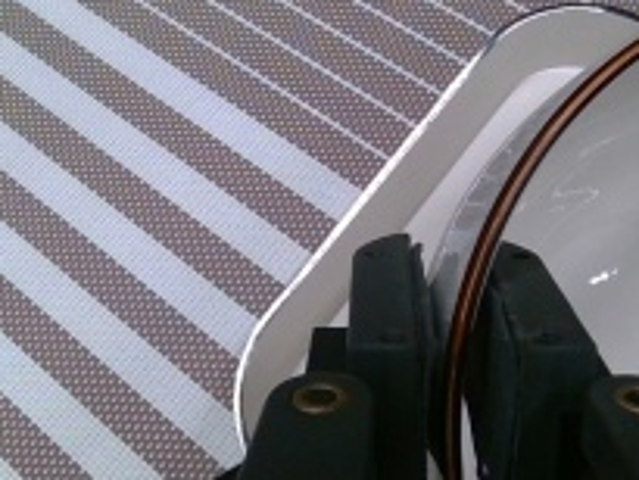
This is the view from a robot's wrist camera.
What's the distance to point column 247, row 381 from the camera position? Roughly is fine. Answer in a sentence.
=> Its depth is about 0.16 meters.
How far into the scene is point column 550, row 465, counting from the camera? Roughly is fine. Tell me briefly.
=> 0.07 meters.
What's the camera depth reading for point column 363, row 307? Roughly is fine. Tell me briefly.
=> Estimated at 0.09 meters.
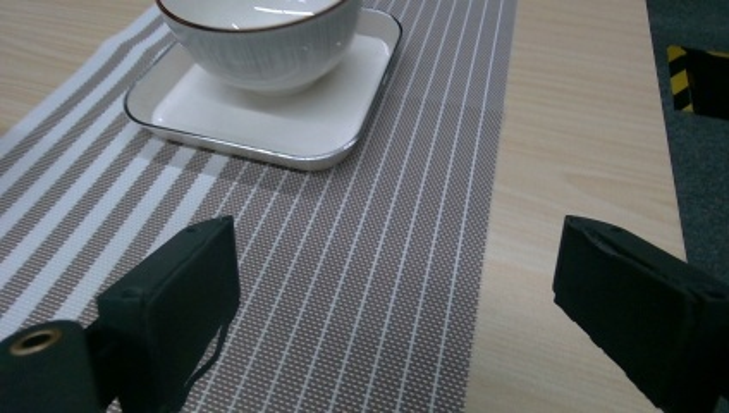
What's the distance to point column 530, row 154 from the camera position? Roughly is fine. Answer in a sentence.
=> Its depth is about 0.22 meters.
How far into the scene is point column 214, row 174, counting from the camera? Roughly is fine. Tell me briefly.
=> 0.22 meters.
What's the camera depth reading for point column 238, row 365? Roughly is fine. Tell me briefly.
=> Estimated at 0.16 meters.
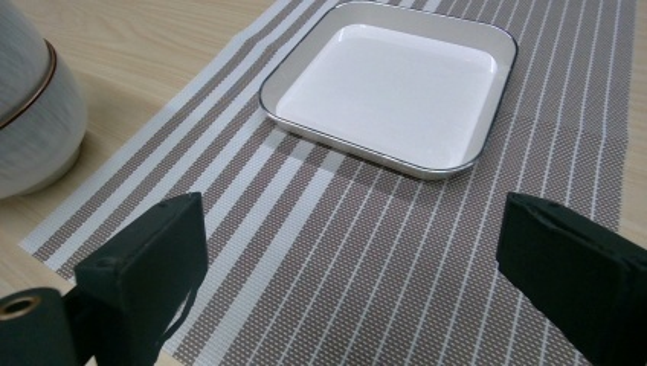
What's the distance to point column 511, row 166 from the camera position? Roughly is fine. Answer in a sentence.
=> Its depth is about 0.20 meters.
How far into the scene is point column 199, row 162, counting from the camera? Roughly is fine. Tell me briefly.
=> 0.22 meters.
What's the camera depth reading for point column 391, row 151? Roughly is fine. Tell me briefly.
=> Estimated at 0.21 meters.
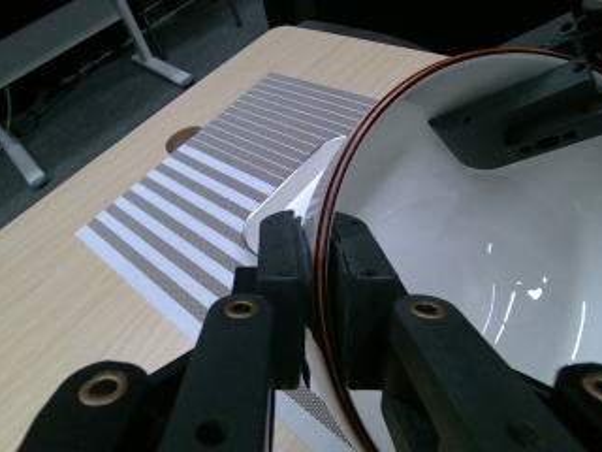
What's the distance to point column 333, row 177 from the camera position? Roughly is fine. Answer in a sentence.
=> Its depth is about 0.10 meters.
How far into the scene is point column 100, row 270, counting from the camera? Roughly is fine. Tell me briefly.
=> 0.36 meters.
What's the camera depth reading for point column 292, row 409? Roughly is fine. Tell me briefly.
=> Estimated at 0.25 meters.
